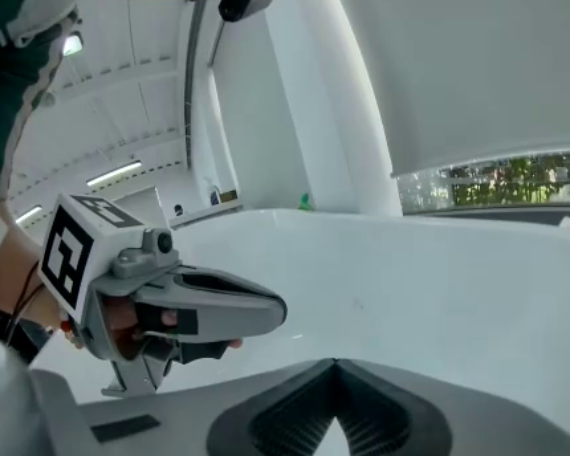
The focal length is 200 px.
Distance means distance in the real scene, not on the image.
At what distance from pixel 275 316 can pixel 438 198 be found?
0.73 m

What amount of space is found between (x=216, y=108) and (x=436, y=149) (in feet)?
7.07

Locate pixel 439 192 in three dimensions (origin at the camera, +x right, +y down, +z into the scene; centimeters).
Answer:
(53.6, -14.4, 57.5)

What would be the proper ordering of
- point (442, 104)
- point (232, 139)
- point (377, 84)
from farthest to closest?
point (232, 139)
point (377, 84)
point (442, 104)

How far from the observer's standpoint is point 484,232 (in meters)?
0.18

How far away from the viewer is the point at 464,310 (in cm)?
21.3

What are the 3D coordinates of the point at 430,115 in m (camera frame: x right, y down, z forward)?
(0.331, -0.291, 0.380)

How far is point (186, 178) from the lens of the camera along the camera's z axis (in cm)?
489.6

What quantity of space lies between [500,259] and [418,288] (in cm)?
15.0

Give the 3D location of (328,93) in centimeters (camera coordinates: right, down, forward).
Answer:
(9.3, -35.0, 47.1)

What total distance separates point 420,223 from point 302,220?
0.38 metres

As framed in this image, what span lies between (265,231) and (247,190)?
1093 mm

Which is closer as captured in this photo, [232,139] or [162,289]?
[162,289]

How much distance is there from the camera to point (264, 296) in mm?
151

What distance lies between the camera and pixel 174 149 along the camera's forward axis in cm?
396.4

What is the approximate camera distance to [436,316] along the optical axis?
0.845 feet

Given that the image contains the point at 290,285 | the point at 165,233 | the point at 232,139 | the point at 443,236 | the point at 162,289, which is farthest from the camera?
the point at 232,139

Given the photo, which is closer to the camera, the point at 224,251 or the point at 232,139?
the point at 224,251

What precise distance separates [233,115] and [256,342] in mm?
1650

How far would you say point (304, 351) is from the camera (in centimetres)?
56.9

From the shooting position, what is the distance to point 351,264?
42.7cm

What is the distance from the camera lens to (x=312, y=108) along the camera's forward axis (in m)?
0.54

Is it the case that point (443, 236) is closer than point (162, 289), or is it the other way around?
point (162, 289)
